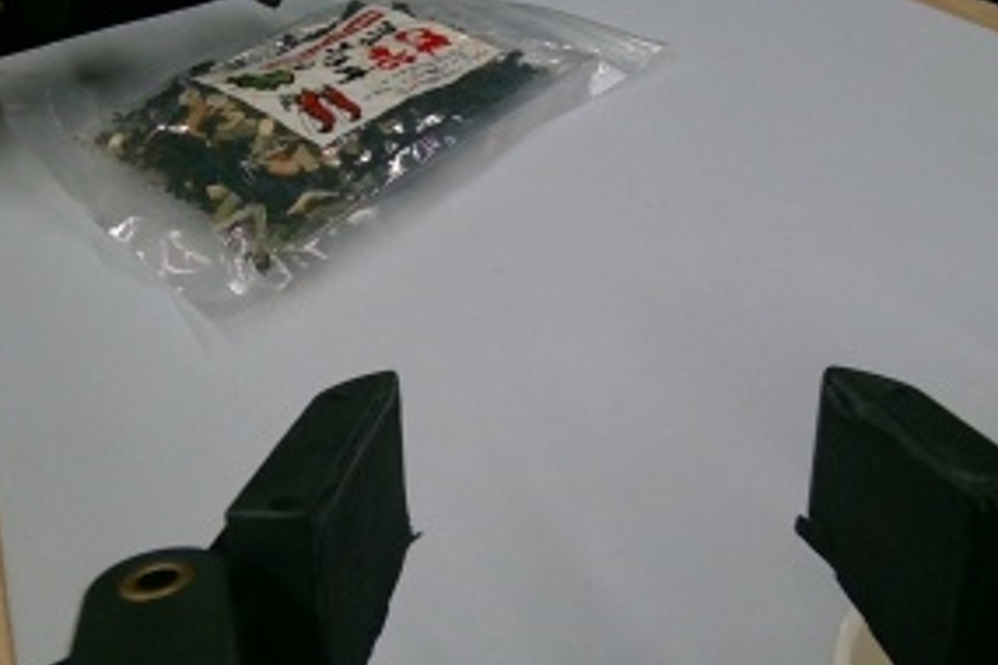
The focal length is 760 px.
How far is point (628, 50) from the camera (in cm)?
41.1
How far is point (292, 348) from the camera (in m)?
0.277
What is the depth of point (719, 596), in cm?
20.2
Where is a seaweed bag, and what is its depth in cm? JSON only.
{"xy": [264, 152], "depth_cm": 32.6}
